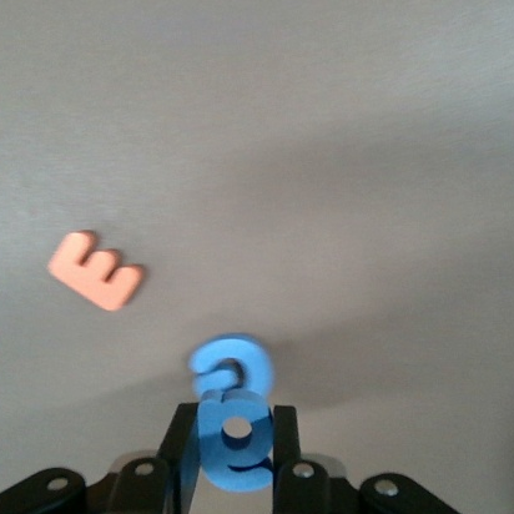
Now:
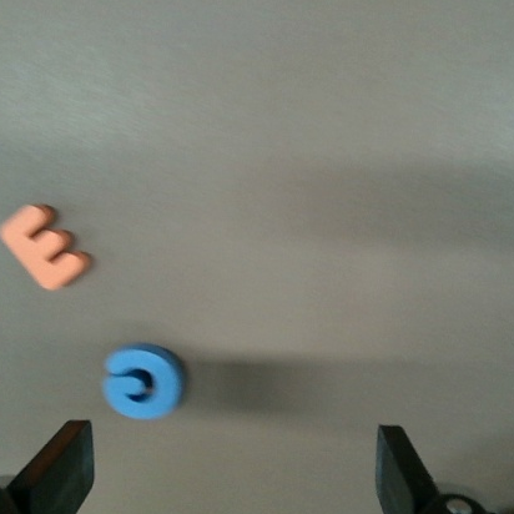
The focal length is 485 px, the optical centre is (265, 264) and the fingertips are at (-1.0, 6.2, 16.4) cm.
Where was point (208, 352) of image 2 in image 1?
[285, 321]
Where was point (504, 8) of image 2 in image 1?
out of view
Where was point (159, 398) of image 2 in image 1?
[254, 381]
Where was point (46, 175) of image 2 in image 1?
[78, 200]
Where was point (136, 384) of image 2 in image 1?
[227, 376]
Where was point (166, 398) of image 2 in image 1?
[261, 379]
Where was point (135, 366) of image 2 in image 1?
[221, 357]
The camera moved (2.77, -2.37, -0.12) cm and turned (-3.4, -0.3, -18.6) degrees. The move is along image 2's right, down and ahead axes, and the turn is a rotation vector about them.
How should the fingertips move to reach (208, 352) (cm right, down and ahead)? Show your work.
In image 1: (285, 321)
Lens distortion: small
Without the rotation = (285, 321) rotated by (3.4, 0.3, 18.6) degrees = (273, 296)
Disparity in x = 273 - 208 = 65 px
Pixels from centre = 273 - 265 = 8 px
Depth = (focal length * move right - pixels from centre * move ahead) / disparity = (485 * 2.77 - 8 * (-0.12)) / 65 = (1343.45 - (-0.96)) / 65 = 1344.41 / 65 = 20.7 cm
Right of the camera = (x - centre x) * depth / focal length = (208 - 265) * 20.7 / 485 = -2.4 cm
Down from the camera = (y - centre y) * depth / focal length = (352 - 264) * 20.7 / 485 = 3.8 cm
From the fingertips = (right, down, depth) - fingertips = (-2.4, 3.8, 20.7) - (-1.0, 6.2, 16.4) = (-1.4, -2.4, 4.3) cm
Would closing now pinch that exact spot? no
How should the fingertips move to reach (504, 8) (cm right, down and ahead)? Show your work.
In image 1: out of view, so can't triangulate
Estimated depth: about 17.0 cm
Right of the camera: about 8.5 cm
Down from the camera: about -9.1 cm
From the fingertips = (right, down, depth) - fingertips = (8.5, -9.1, 17.0) - (-1.0, 6.2, 16.4) = (9.5, -15.3, 0.6) cm
Would closing now pinch that exact spot? no
